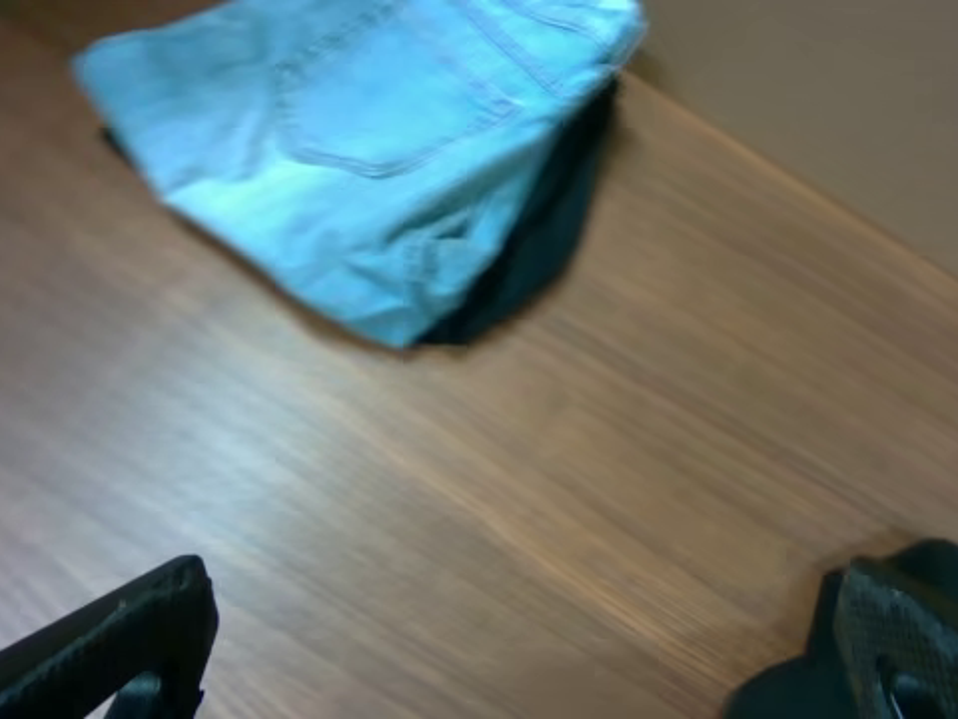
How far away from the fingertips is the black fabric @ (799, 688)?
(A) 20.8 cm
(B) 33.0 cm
B
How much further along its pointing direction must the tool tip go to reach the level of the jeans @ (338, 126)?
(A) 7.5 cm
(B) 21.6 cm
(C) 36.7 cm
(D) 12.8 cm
C
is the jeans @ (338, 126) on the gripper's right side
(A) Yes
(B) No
B
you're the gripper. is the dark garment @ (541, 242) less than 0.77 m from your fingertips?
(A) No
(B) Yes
B
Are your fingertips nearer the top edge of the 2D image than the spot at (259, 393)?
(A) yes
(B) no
B
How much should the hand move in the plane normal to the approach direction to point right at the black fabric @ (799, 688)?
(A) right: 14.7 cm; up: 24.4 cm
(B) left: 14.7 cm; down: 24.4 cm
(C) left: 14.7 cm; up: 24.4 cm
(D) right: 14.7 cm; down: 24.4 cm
D
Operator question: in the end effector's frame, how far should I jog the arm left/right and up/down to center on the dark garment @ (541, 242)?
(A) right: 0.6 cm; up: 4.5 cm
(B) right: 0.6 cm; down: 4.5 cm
B
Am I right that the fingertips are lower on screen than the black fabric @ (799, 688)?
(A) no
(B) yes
A
